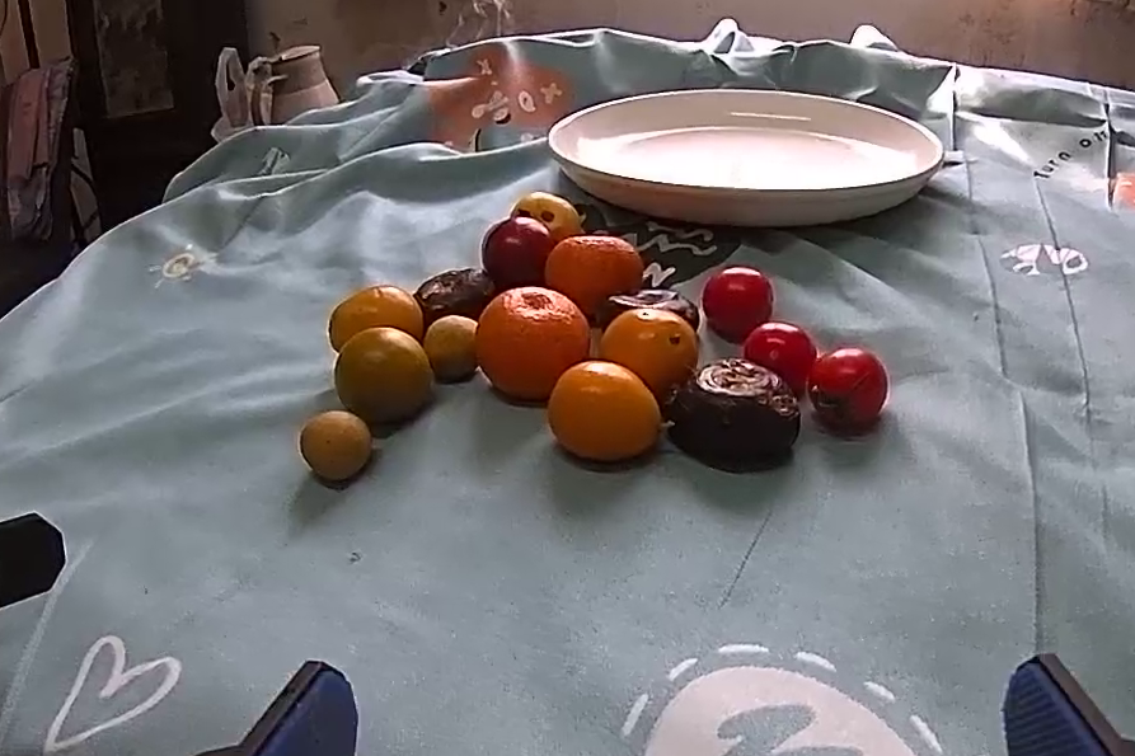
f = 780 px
(1) In a horizontally mirrored copy of this shot, the small green fruit near (336, 445) sits on which side of the dark wrinkled fruit near (735, 413), left or right?
Solution: right
(2) If the right half of the photo were blacked out, could you still see the yellow-green citrus?
Solution: yes
(3) Pulling the white plate near (745, 155) to centre it in the picture: is the trailing edge its right or left side?
Solution: right
(4) If the image were rotated by two quarter turns, would the yellow-green citrus sit on the left or right?
Solution: right
(5) In the horizontal range covered by the dark wrinkled fruit near (735, 413) and the small green fruit near (336, 445), is the small green fruit near (336, 445) at the left or right end?
Solution: left
